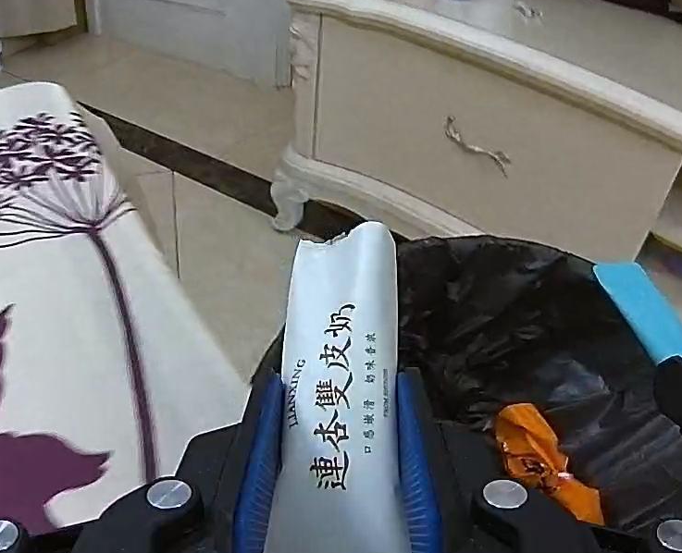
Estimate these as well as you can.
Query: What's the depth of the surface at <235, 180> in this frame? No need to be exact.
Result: 1.32 m
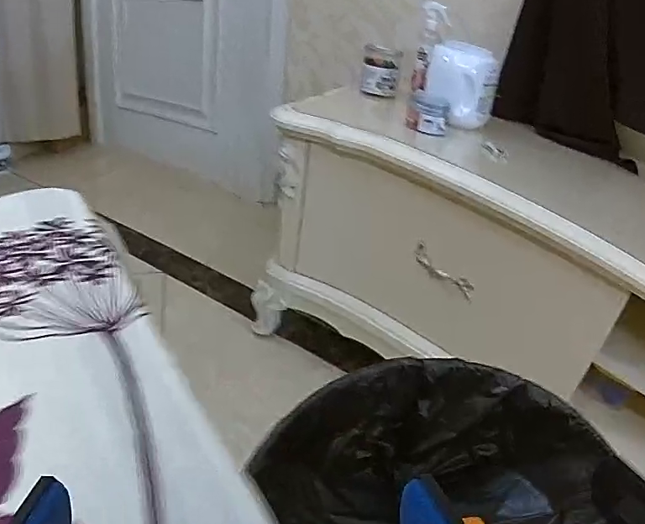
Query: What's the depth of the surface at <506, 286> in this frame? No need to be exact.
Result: 0.81 m
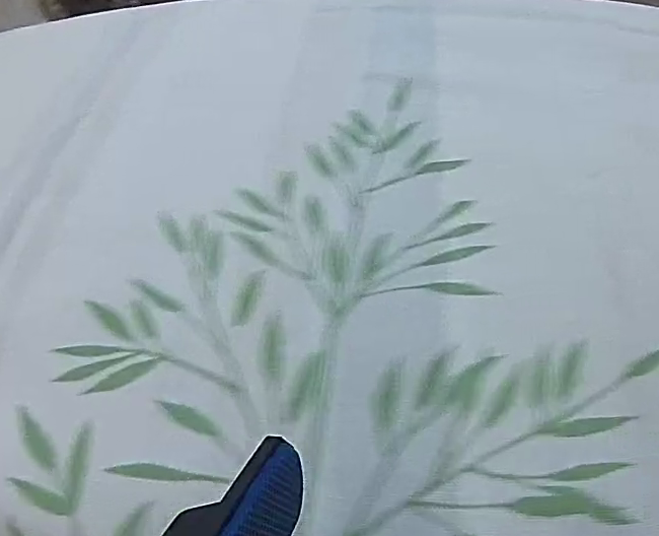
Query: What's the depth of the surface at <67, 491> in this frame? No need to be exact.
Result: 0.15 m
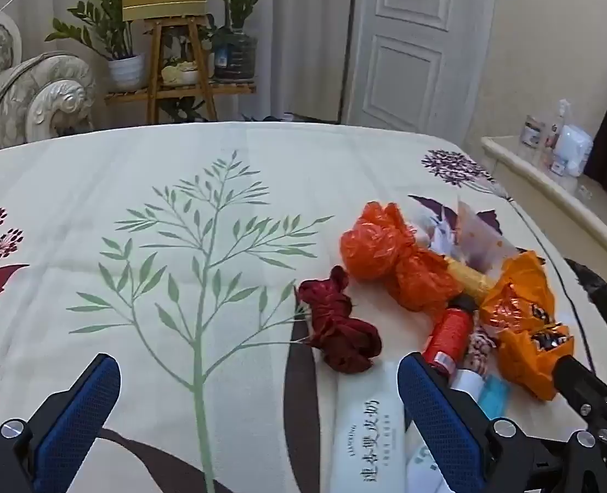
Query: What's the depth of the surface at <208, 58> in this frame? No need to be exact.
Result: 1.15 m
